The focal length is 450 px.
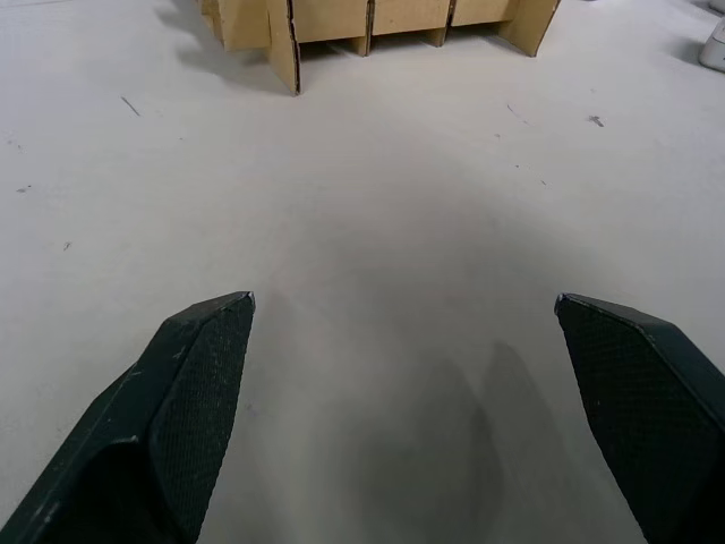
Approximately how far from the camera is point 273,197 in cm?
13.6

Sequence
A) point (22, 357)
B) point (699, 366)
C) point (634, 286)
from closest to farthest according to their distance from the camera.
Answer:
point (699, 366), point (22, 357), point (634, 286)

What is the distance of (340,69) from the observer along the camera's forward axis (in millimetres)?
193

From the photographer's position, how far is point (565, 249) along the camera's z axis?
5.24 inches

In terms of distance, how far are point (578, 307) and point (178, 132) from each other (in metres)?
0.14

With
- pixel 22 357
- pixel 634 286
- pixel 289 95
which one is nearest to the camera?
pixel 22 357

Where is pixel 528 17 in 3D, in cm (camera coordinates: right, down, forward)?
(8.4, -13.0, 22.3)

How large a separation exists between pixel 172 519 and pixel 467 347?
0.233ft

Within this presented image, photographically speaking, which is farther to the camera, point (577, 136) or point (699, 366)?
point (577, 136)

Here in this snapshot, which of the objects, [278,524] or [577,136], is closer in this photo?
[278,524]

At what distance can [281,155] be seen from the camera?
15.0 centimetres

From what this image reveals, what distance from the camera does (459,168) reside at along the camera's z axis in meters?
0.15

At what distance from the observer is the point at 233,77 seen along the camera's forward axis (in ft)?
0.59

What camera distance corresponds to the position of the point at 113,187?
5.23 inches

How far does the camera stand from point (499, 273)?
12.4cm

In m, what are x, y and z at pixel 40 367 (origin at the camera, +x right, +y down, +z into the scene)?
(-0.070, 0.020, 0.095)

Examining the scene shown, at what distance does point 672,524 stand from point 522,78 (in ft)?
0.64

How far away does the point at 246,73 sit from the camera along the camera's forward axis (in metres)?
0.18

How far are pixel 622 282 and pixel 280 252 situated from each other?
0.10 metres

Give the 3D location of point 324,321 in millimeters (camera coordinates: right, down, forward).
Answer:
(-9, 12, 109)

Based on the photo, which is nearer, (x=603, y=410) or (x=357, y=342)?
(x=603, y=410)

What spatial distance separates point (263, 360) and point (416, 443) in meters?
0.04

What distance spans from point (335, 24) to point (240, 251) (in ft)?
0.46
